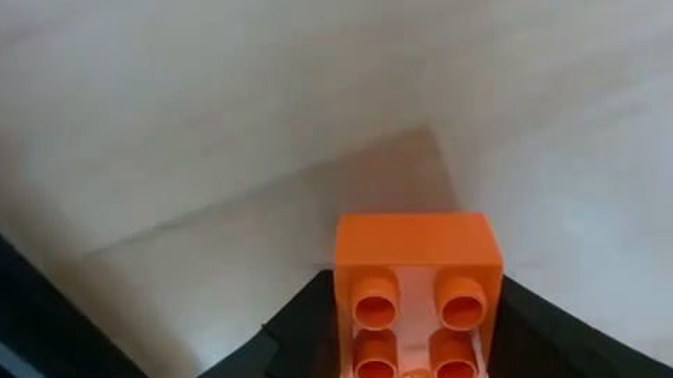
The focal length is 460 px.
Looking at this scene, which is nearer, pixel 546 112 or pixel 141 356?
pixel 546 112

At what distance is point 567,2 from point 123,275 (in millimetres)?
122

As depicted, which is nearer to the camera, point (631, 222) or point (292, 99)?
point (292, 99)

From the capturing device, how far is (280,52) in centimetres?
9.3

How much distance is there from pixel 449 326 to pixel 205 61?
69 millimetres

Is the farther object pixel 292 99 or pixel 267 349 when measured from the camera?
pixel 292 99

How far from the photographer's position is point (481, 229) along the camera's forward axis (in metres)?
0.093

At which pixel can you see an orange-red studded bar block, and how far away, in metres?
(416,325), 0.087 metres

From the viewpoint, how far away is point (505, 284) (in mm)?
90

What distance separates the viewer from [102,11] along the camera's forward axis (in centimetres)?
8.7

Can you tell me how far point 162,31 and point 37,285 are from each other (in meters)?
0.070

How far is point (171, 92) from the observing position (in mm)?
96

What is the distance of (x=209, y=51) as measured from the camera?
0.302 feet

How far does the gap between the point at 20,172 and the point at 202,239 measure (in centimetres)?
4.1

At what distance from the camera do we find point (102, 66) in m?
0.092

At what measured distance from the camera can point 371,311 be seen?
8.4 centimetres

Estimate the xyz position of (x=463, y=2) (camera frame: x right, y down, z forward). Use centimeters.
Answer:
(2.5, -3.7, 9.0)

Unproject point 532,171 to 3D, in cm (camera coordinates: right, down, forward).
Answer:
(4.9, -0.4, 11.2)
